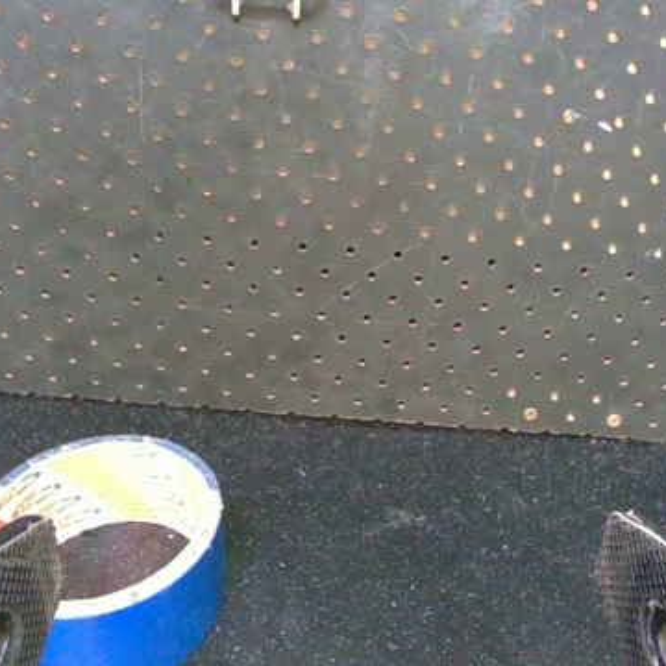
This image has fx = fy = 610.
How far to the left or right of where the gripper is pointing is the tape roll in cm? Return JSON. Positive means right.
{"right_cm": -9.9}
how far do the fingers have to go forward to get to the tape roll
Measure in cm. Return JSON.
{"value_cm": 13.8}
